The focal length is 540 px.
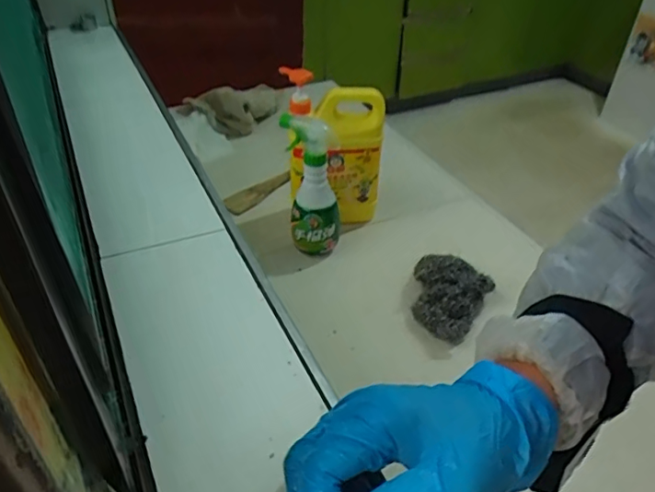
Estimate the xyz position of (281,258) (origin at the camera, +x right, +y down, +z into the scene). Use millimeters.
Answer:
(-74, 20, 876)

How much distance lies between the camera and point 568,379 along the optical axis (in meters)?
0.27

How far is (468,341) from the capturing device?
72.4 cm

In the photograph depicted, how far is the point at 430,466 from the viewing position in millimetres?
226

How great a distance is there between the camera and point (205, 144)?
1.22m

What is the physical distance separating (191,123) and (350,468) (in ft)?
3.87

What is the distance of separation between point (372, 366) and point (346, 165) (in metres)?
0.34

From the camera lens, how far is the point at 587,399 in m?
0.27

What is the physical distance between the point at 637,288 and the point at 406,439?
16.5 centimetres

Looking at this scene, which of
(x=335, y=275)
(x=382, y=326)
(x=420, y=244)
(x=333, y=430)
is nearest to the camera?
(x=333, y=430)

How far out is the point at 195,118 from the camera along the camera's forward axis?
132.4 cm

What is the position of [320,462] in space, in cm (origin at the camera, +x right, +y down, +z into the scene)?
(-0.3, 9.2, 22.7)

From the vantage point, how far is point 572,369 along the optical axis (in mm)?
272

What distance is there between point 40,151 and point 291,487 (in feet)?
0.72

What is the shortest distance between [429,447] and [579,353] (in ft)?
0.33

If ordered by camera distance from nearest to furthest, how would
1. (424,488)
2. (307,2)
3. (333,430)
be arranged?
(424,488) < (333,430) < (307,2)

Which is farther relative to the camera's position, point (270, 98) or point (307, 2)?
point (307, 2)

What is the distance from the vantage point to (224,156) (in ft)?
3.94

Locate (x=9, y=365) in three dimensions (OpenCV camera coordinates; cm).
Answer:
(-8.7, 3.2, 14.6)

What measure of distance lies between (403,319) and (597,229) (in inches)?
17.13

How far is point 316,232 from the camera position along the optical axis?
0.84m

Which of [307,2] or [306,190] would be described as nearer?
[306,190]

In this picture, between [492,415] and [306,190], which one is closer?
[492,415]
